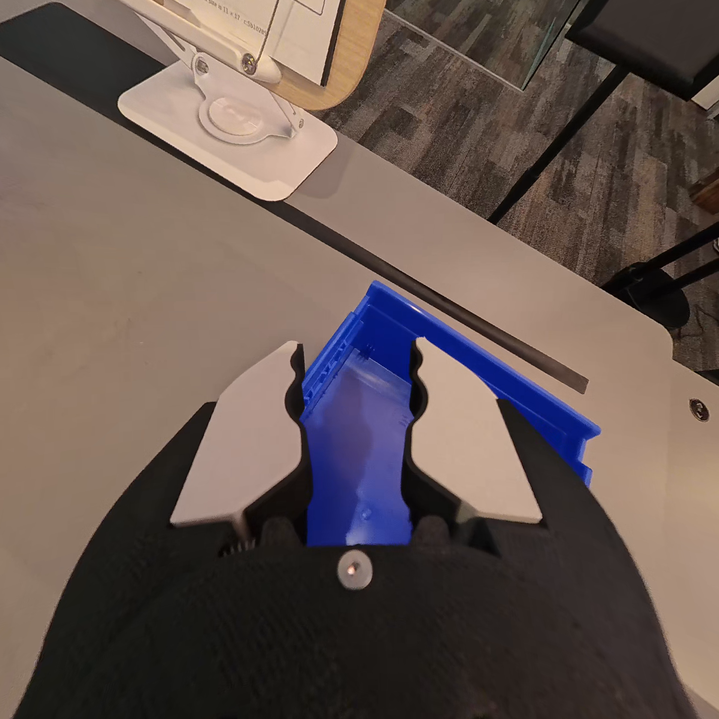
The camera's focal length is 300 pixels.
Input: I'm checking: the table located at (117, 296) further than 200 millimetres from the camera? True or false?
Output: true
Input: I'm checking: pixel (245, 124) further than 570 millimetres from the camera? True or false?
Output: false
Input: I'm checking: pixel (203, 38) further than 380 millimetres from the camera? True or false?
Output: false
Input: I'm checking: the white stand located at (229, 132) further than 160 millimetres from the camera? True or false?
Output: true
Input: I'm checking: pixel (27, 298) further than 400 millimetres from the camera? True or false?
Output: false
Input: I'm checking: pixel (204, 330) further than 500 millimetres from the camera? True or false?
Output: false
